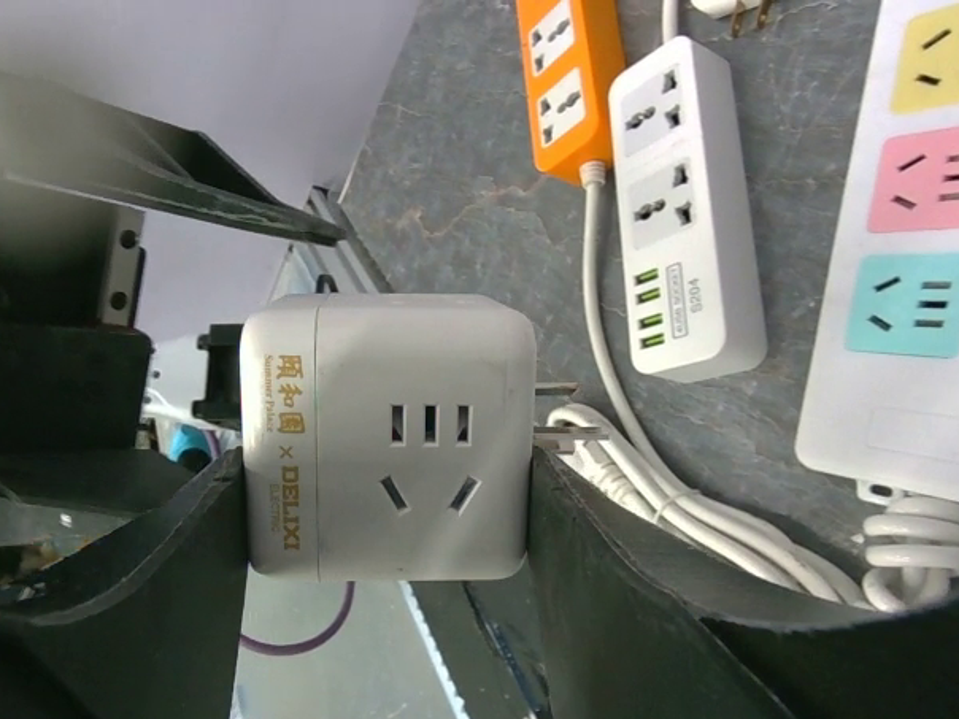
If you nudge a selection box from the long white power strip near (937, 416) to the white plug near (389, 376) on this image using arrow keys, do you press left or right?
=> left
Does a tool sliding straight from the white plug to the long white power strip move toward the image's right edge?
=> yes
